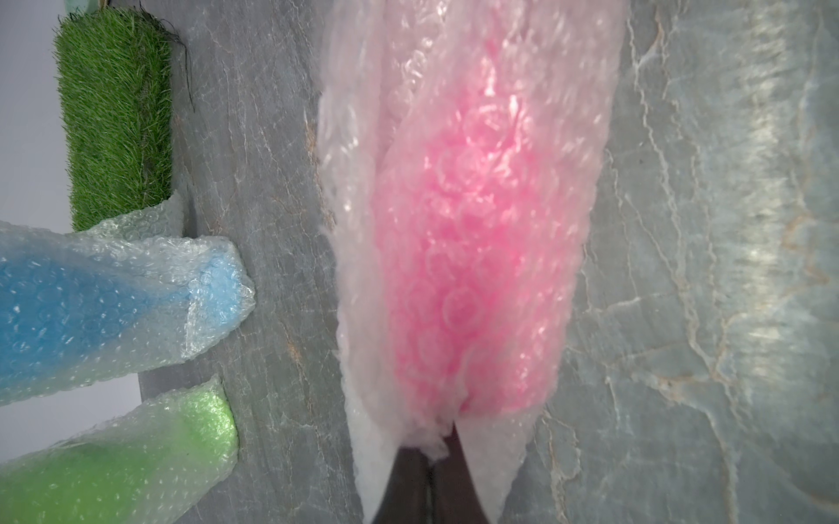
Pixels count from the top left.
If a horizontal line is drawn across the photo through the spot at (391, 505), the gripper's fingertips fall above it.
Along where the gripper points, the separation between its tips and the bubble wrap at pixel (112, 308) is 11 cm.
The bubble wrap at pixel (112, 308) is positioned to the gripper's left.
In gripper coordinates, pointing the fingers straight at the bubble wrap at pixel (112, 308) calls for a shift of 22 cm left and 3 cm down.
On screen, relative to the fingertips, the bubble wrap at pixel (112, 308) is higher.
